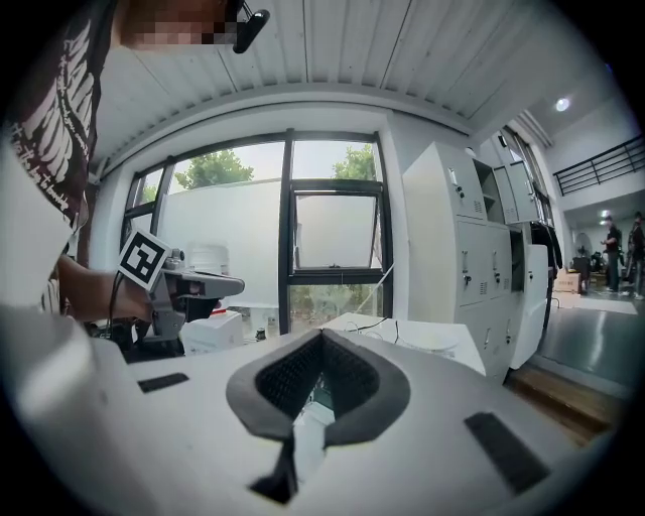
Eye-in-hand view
From this vantage point, how far off is the spot at pixel (268, 334)?
a. 81 cm
b. 127 cm
b

How far away from the viewer does the spot at pixel (259, 215) sit?
a. 288 cm
b. 131 cm
c. 194 cm
b

depth of the spot at pixel (203, 220)
a. 69 cm
b. 130 cm
b

From the camera, how far is the spot at pixel (324, 222)?
a. 306 cm
b. 145 cm
b

